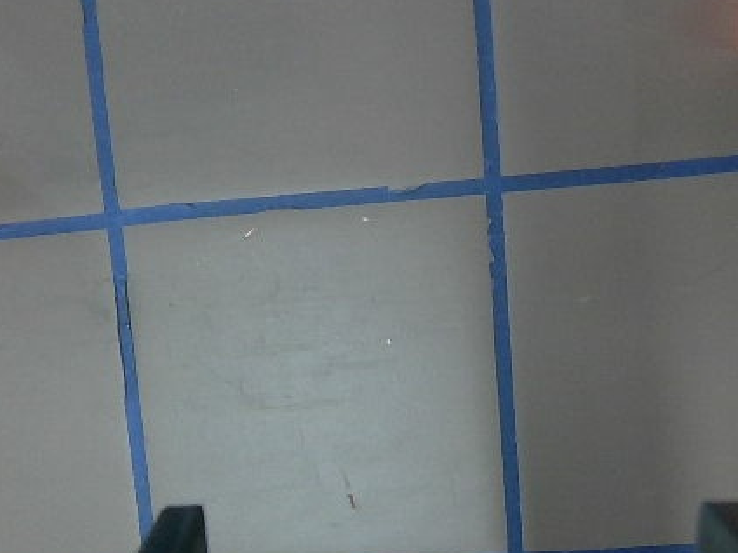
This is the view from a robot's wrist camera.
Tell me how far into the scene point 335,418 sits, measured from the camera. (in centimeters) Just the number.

51.7

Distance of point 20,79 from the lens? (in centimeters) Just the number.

52.3

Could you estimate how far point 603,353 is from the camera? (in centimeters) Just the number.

49.6

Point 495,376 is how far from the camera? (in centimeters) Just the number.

50.4

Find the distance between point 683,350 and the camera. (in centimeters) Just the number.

49.0

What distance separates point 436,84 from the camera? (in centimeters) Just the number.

49.6

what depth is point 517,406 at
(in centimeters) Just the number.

50.4

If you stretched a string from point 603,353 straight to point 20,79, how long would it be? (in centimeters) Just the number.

40.2

